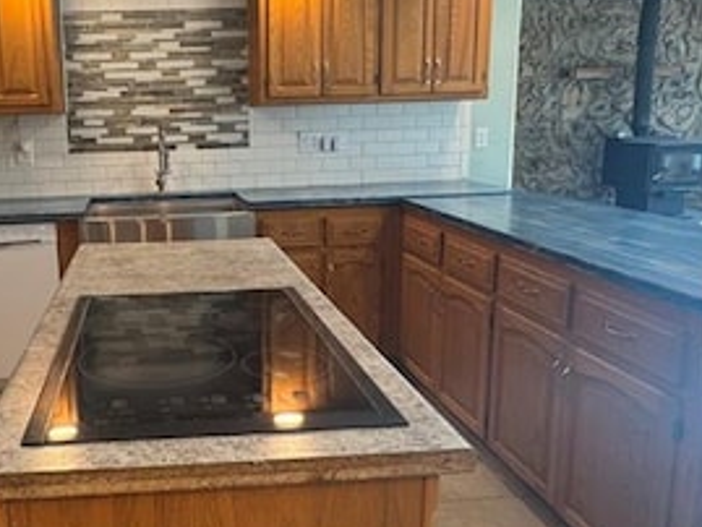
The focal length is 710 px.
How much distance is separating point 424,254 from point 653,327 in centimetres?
143

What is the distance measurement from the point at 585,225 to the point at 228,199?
1799mm

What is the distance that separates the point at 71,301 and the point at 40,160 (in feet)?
7.48

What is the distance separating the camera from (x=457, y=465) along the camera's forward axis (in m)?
1.08

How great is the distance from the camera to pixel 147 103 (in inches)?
150

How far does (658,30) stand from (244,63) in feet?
16.9

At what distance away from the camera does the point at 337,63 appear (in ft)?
12.5

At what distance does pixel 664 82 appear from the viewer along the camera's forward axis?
8018mm

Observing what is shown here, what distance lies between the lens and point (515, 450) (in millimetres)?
2780

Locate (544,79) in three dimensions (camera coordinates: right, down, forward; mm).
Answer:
(1809, -1838, 7600)

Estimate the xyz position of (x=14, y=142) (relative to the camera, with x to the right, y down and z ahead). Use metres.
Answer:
(-1.86, -0.67, 3.61)

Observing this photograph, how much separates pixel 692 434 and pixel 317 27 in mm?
2591

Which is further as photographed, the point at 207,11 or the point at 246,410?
the point at 207,11

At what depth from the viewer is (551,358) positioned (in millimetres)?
2524

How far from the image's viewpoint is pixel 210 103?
392 cm

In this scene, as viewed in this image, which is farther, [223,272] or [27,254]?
[27,254]

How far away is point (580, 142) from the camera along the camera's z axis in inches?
309

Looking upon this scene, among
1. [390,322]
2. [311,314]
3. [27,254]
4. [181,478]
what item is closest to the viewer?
[181,478]

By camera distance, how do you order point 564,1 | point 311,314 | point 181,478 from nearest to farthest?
point 181,478, point 311,314, point 564,1

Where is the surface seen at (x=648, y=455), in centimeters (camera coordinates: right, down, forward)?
(75, 51, 214)

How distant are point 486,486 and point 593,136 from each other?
5766mm

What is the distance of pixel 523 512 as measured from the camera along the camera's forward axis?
269cm
